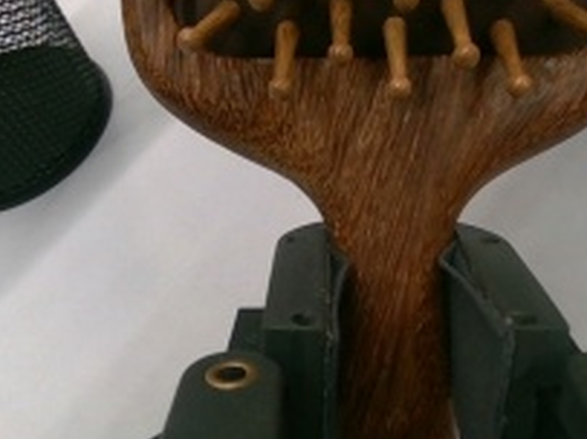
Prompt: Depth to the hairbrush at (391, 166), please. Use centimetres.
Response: 8.6 cm

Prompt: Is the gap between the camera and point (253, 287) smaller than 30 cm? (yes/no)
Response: yes

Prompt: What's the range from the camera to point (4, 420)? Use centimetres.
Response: 18.3 cm

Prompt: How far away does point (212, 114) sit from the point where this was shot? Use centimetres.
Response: 8.9 cm

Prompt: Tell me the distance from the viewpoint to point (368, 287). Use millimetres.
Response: 86 mm

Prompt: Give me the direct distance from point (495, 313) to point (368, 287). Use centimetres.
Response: 2.0 cm

